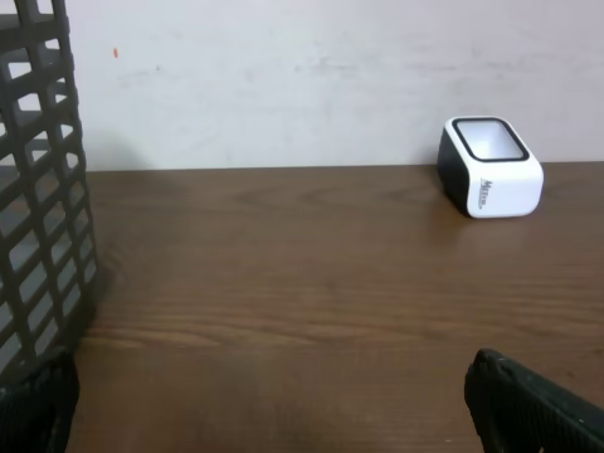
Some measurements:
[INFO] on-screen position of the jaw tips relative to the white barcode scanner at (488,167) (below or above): Below.
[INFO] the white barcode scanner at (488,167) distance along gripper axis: 37.0 cm.
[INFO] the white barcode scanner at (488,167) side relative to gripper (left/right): Right.
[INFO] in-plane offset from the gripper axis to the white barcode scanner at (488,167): 24.7 cm to the right, 6.9 cm down.
